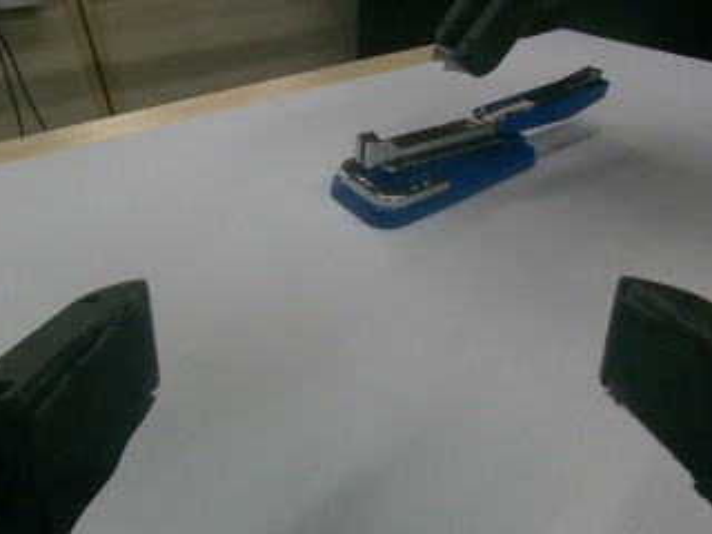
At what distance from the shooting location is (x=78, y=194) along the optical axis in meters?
0.28

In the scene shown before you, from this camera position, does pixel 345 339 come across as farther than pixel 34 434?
Yes

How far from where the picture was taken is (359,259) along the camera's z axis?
0.24 meters

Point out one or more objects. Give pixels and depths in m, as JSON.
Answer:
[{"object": "stapler", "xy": [448, 167], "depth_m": 0.281}]

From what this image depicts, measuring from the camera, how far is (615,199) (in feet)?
0.95

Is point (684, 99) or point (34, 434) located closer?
point (34, 434)

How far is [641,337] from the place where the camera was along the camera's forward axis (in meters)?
0.08

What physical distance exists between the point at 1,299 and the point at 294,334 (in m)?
0.14

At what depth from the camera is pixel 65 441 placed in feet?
0.21

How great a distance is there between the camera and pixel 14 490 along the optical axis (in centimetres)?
5.8

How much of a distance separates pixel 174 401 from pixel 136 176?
179 mm

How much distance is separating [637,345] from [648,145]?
12.73 inches

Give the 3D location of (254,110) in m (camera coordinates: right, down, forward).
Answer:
(-0.082, -0.126, 0.382)

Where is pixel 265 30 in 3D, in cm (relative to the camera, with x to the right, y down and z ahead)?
(-28.4, -74.4, 149.0)

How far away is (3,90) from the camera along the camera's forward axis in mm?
1103

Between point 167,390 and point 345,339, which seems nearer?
point 167,390

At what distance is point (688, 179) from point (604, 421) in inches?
8.42

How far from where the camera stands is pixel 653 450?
16.3 cm
